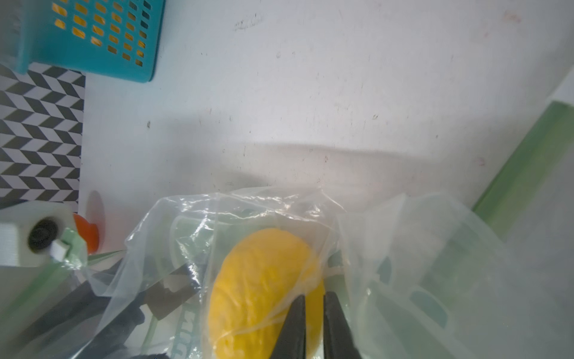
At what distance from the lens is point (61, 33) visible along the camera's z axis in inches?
7.53

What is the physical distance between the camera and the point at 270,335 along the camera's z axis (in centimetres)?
8.8

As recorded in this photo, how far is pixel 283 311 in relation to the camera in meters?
0.093

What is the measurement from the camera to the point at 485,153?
0.097 meters

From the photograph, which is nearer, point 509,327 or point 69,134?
point 509,327

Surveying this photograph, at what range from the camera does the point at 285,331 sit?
2.78 inches

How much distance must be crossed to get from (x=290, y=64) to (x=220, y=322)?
16.4cm

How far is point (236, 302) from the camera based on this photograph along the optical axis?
9.5cm

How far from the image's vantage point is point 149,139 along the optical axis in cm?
27.4

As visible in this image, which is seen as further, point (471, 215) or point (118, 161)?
point (118, 161)

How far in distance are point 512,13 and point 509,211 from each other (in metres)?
0.086

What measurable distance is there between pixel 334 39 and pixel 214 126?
0.132m

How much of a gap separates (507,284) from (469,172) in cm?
5.1

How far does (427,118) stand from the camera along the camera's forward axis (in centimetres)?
10.9

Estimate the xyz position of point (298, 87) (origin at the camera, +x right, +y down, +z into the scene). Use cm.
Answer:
(0.1, -7.0, 15.3)

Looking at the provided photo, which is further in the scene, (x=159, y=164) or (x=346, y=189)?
(x=159, y=164)

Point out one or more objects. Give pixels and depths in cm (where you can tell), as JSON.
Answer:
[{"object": "yellow pear", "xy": [261, 289], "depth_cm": 9.7}, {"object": "bag", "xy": [236, 215]}]

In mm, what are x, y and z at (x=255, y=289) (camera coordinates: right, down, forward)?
(-20, 47, 96)
